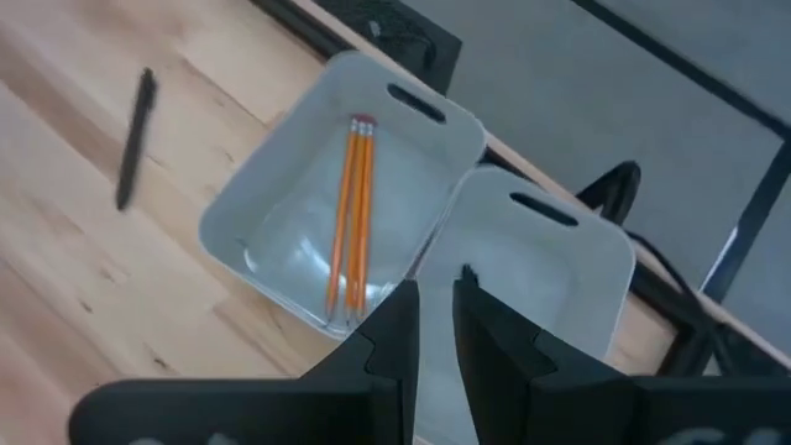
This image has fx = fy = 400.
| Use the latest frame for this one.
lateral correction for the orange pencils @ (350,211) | left |
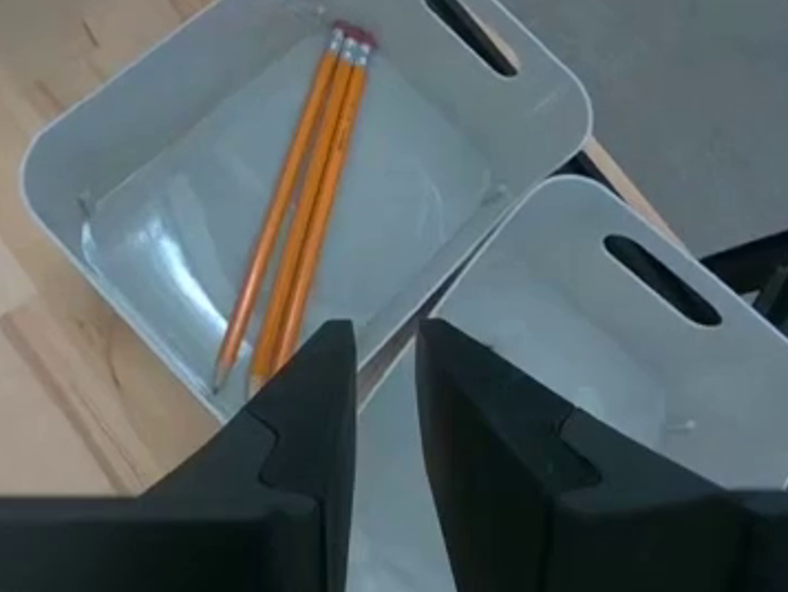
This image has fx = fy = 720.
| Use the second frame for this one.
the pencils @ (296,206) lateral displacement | left 2.0 centimeters |
